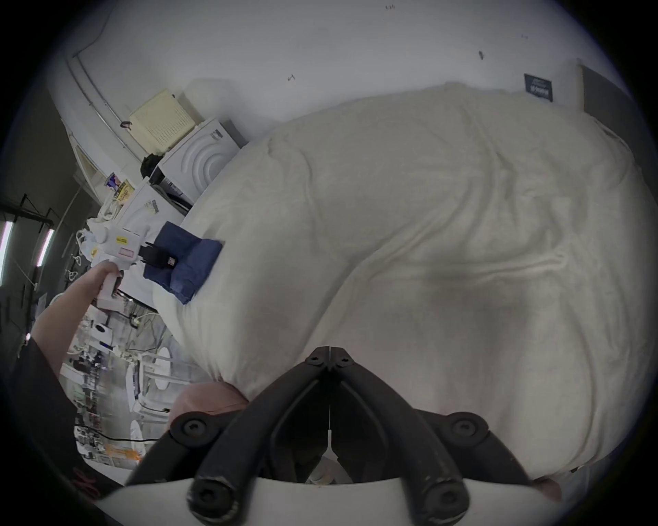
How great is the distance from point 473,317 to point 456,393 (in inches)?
3.14

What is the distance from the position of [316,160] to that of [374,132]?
6.73 inches

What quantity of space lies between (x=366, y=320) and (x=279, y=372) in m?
0.134

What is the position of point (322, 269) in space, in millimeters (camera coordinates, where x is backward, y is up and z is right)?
(-272, -9, -9)

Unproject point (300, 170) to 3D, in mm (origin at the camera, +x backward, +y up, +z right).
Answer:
(-450, 232, -71)

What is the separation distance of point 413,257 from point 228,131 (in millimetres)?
1688

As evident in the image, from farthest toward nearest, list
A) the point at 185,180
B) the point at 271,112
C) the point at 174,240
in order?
the point at 271,112
the point at 185,180
the point at 174,240

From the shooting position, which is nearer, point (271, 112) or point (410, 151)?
point (410, 151)

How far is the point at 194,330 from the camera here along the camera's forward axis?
35.4 centimetres

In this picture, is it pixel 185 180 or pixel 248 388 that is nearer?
pixel 248 388

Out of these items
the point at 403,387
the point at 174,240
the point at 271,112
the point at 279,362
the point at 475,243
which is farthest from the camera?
the point at 271,112

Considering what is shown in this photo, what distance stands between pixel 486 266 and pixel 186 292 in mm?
573

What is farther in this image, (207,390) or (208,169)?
(208,169)

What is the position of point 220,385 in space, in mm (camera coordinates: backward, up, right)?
(-268, -219, -194)

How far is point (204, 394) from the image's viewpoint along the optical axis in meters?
0.231

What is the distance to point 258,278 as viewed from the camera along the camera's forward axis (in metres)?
0.323

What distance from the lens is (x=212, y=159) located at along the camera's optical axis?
100.4 centimetres

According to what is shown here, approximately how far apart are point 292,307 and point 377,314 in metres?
0.118

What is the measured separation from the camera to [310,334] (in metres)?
0.232

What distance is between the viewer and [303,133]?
0.639 m

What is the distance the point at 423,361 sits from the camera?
164 mm

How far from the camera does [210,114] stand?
1.043 m

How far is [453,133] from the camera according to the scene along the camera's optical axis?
30.5cm
